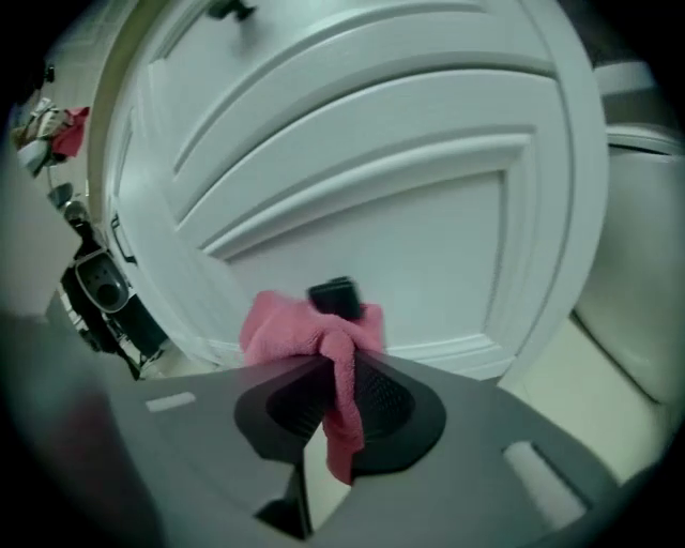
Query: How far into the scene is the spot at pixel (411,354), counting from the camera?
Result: 0.111 m, roughly.
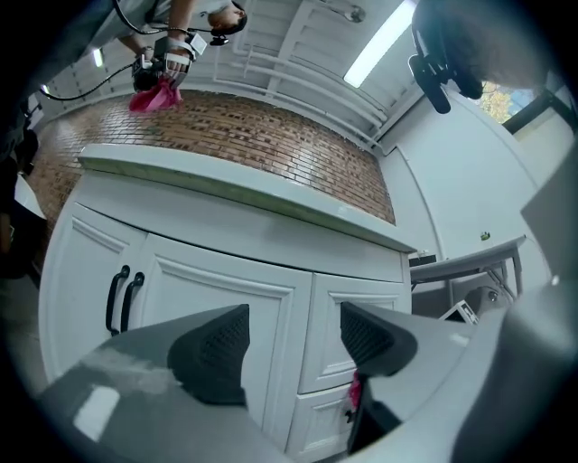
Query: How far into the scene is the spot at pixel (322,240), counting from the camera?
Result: 0.262 m, roughly.
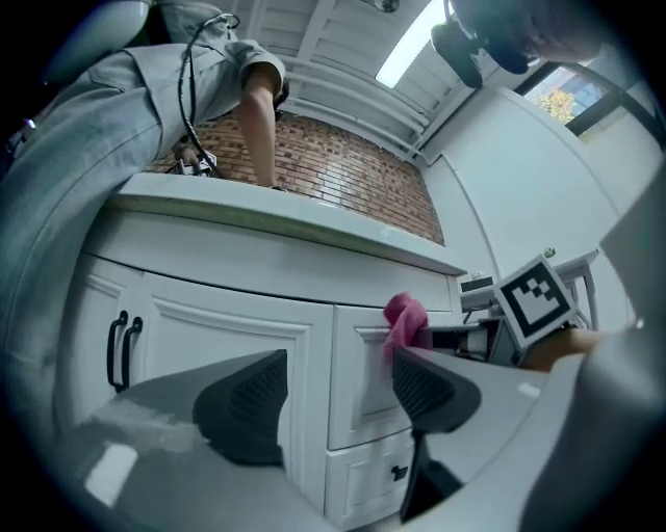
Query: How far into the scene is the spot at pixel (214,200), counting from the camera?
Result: 0.167 m, roughly.
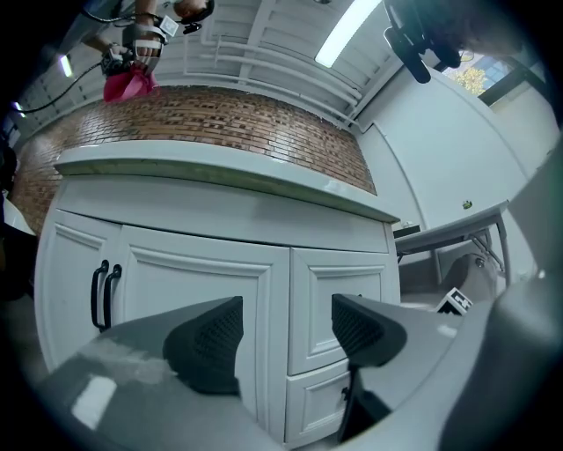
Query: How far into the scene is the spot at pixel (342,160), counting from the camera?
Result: 1.251 m, roughly.
